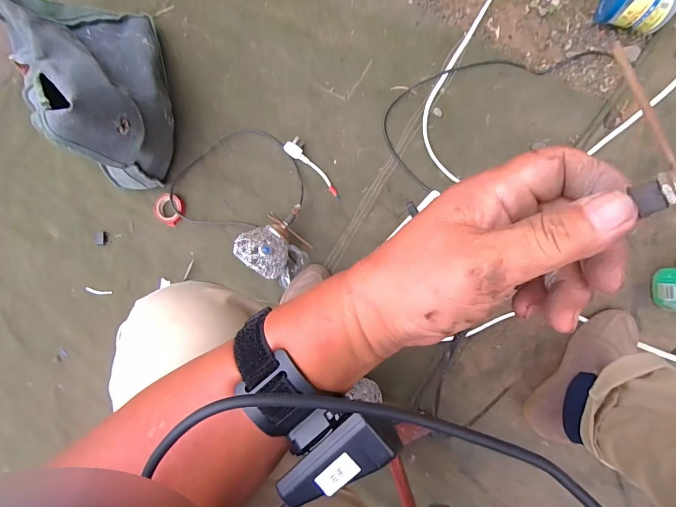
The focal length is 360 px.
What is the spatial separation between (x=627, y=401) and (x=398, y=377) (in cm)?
35.2

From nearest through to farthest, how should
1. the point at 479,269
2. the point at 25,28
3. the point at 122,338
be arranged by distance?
the point at 479,269
the point at 122,338
the point at 25,28

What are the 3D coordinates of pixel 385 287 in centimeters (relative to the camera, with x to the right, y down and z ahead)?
(2.3, 1.6, 17.6)

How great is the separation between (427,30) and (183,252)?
0.668m

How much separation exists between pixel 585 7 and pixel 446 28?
0.856ft

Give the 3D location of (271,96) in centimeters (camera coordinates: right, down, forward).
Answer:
(-13.9, -32.7, 75.7)

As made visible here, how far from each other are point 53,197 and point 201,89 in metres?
0.407

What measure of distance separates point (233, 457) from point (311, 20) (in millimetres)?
815

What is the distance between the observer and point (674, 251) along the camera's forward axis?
2.102 ft

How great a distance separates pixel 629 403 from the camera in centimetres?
43.6

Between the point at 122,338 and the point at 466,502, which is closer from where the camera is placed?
the point at 122,338

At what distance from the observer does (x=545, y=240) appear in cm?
14.2

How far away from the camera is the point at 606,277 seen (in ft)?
0.538

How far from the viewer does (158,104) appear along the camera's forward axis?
2.252 ft

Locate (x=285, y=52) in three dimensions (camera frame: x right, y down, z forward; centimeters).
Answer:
(-10.9, -42.0, 76.0)

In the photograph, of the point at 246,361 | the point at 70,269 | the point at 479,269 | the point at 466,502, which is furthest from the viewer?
the point at 70,269

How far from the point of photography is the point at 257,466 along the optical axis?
21.3 centimetres

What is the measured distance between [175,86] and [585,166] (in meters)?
0.830

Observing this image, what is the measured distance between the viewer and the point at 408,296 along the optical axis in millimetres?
167

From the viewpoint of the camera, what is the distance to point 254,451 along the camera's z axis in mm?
206

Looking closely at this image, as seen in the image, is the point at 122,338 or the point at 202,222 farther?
the point at 202,222

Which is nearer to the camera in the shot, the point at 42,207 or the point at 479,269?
the point at 479,269

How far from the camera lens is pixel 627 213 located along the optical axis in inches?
5.25
